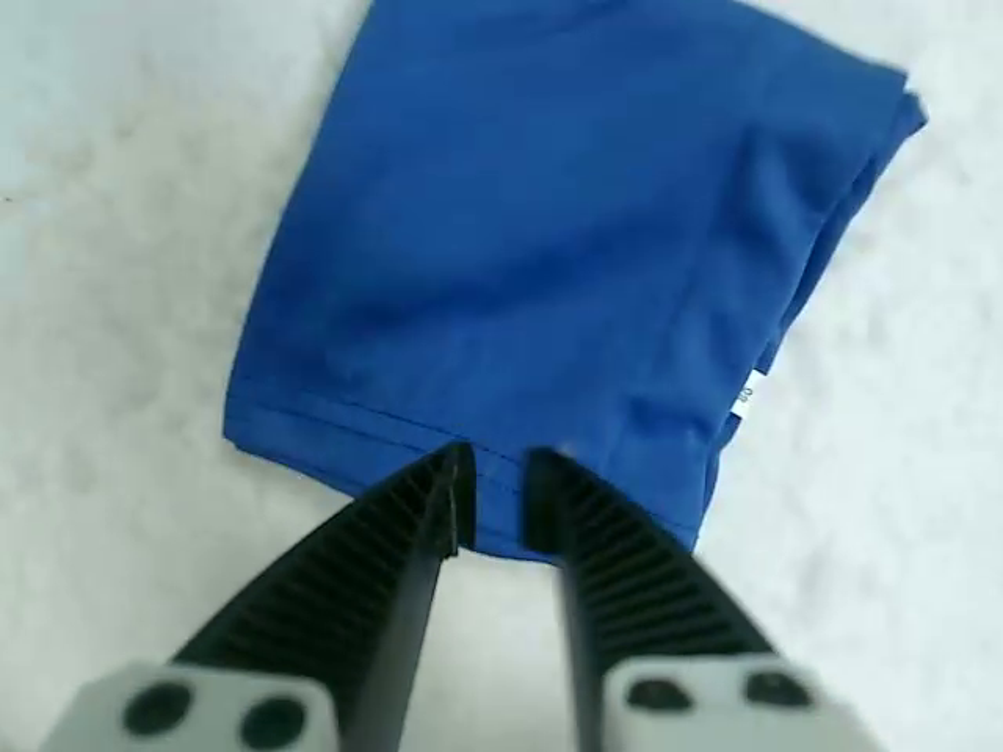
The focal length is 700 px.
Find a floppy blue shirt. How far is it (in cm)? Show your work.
Location: (569, 212)
Edges: (312, 150), (777, 347)
Size in the image = √((777 − 312)² + (347 − 150)²) = 505 px
Real size ≈ 15.2 cm
Distance from the camera = focal length × real size ÷ size in the image = 700 × 15.2 ÷ 505 = 21.1 cm
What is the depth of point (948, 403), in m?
0.207
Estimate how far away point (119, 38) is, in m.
0.232
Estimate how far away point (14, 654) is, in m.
0.259
